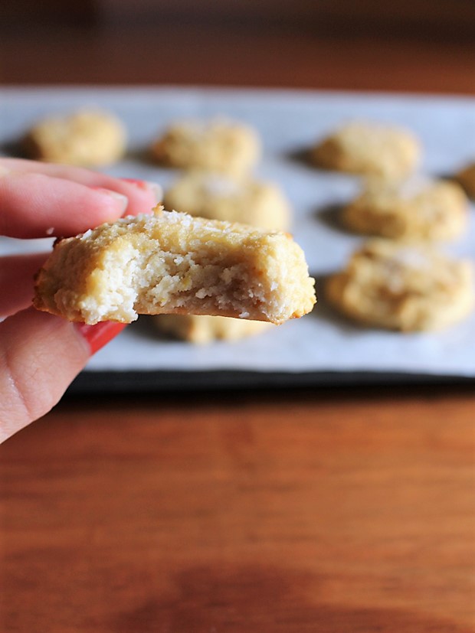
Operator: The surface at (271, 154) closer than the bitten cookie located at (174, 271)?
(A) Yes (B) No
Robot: B
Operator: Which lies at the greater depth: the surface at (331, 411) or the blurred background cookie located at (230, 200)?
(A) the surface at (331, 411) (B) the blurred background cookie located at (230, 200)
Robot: B
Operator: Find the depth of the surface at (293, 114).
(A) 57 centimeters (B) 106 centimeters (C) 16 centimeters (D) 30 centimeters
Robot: A
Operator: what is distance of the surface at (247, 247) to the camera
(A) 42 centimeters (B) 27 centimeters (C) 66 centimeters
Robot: B
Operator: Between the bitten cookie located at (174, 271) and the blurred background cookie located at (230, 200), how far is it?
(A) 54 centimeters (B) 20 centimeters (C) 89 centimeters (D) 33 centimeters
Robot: B
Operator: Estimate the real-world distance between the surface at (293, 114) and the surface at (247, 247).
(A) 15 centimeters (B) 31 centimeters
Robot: B
